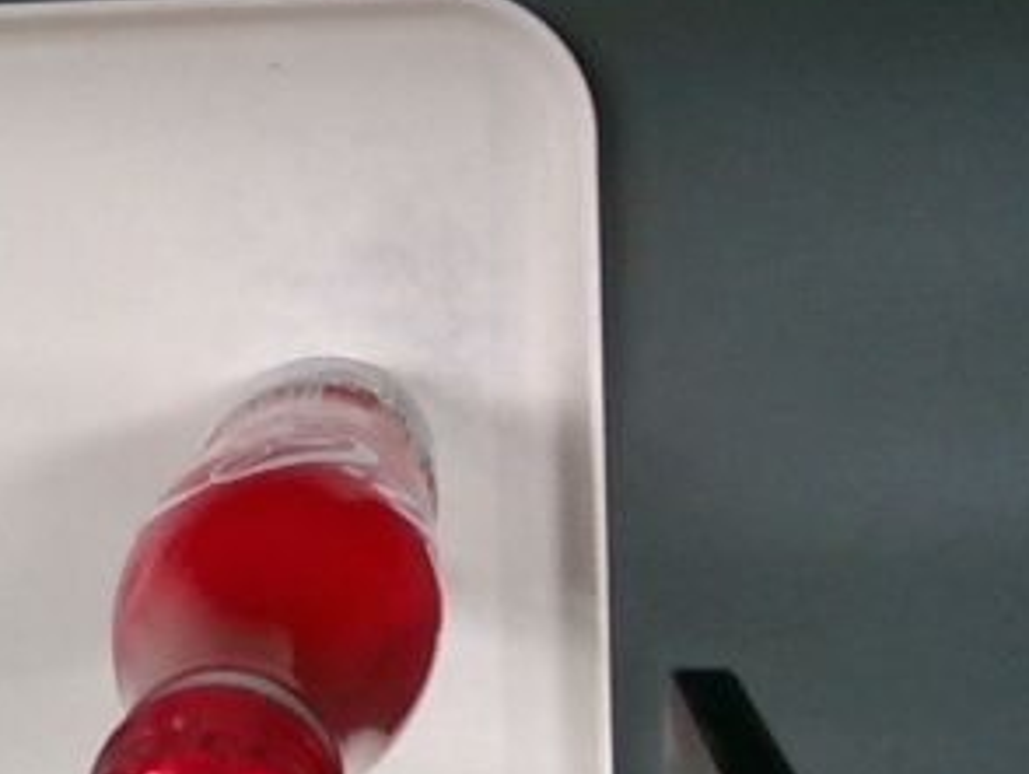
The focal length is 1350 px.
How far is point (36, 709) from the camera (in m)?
0.324
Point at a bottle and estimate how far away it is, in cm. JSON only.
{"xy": [278, 583], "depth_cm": 18.2}
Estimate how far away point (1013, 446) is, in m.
0.312
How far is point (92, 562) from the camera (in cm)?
32.2
